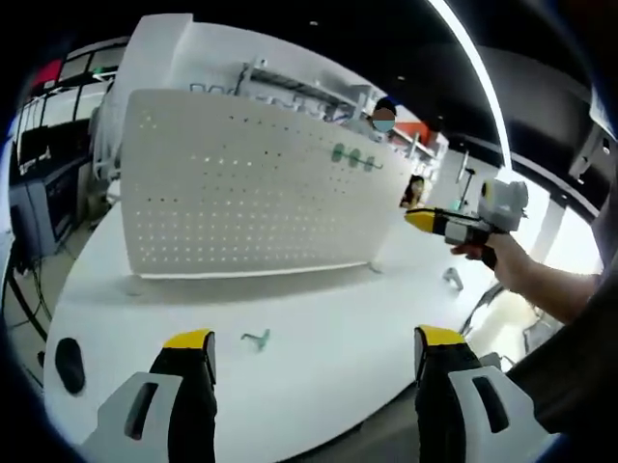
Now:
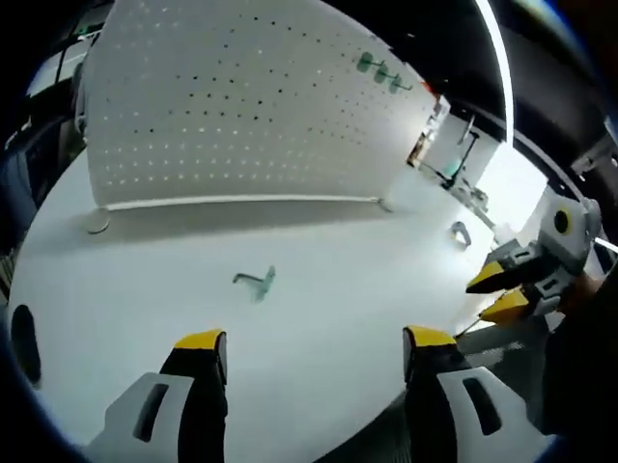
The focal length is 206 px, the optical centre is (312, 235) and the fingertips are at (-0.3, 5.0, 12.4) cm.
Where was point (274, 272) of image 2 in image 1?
[270, 333]
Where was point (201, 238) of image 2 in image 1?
[217, 306]
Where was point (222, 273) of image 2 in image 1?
[232, 333]
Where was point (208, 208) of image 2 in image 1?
[222, 283]
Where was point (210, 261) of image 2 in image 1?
[224, 325]
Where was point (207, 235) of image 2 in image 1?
[222, 304]
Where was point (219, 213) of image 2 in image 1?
[231, 287]
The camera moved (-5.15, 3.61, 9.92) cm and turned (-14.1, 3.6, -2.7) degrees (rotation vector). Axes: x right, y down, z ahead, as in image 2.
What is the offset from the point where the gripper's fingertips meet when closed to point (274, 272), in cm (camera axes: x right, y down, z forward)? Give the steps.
In image 1: (270, 333)
Lens distortion: too large to triangulate
Depth ≈ 25.9 cm
Right of the camera = (x - centre x) × depth / focal length = (274 - 312) × 25.9 / 206 = -4.8 cm
Down from the camera = (y - centre y) × depth / focal length = (272 - 235) × 25.9 / 206 = 4.7 cm
From the fingertips = (right, down, depth) - fingertips = (-4.8, 4.7, 25.9) - (-0.3, 5.0, 12.4) = (-4.5, -0.3, 13.5) cm
Between the fingers? no
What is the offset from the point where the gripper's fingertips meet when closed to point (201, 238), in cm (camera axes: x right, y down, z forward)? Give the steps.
In image 1: (217, 306)
Lens distortion: too large to triangulate
Depth ≈ 25.7 cm
Right of the camera ≈ -15.5 cm
Down from the camera ≈ 0.4 cm
From the fingertips = (right, down, depth) - fingertips = (-15.5, 0.4, 25.7) - (-0.3, 5.0, 12.4) = (-15.2, -4.6, 13.3) cm
Between the fingers? no
